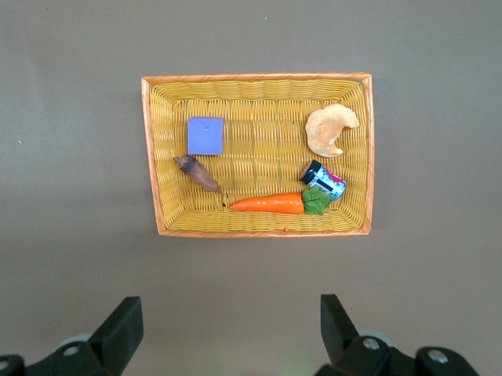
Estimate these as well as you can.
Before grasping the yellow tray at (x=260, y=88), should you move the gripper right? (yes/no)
yes
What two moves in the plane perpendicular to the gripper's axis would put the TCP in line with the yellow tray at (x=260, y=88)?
Go 2.7 cm right and 19.3 cm up.
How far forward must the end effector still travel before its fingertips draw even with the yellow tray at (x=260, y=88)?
Around 39.3 cm forward.
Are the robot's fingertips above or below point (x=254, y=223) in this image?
The robot's fingertips appear below point (x=254, y=223) in the image.
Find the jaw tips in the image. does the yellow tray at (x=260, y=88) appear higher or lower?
The yellow tray at (x=260, y=88) is higher in the image.
